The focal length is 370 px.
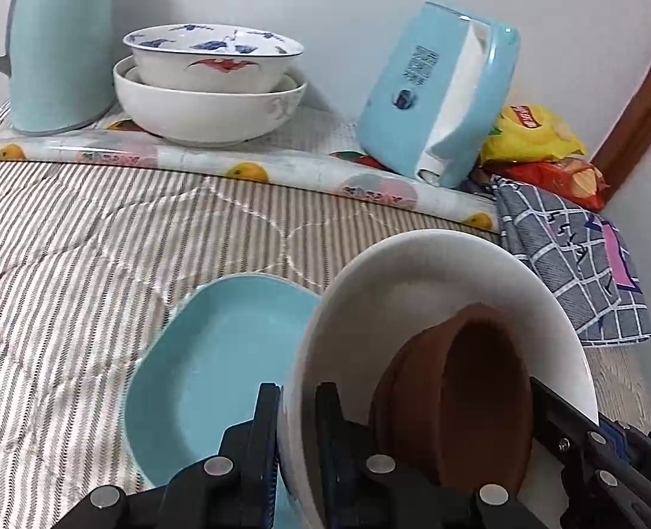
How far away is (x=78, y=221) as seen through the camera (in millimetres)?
250

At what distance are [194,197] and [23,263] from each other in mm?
156

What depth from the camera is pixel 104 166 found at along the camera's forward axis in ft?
0.970

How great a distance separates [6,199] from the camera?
0.239m

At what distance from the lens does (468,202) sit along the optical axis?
0.376 metres

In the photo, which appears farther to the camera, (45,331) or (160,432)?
(45,331)

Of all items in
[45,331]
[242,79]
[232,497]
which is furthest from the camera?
[242,79]

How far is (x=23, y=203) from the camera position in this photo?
0.797ft

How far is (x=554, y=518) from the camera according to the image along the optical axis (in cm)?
9.2

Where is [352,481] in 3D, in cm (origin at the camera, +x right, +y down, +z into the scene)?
(0.7, 4.7, 7.1)

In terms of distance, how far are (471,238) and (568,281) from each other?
0.263 metres

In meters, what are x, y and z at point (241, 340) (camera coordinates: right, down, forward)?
(-0.050, 0.045, 0.212)

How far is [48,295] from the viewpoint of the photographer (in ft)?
0.672

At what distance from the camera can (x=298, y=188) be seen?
13.63 inches

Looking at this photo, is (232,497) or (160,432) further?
(160,432)

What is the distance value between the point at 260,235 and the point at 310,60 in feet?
0.930

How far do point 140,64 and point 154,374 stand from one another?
0.895 feet

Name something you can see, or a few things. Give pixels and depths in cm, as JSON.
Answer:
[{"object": "larger white bowl", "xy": [206, 113], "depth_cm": 27.5}, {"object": "brown dish", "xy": [477, 392], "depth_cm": 12.2}, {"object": "teal thermos jug", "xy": [55, 33], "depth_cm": 23.2}, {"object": "light blue square plate", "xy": [213, 375], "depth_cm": 19.2}, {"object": "blue-patterned bowl", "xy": [213, 53], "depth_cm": 25.0}]
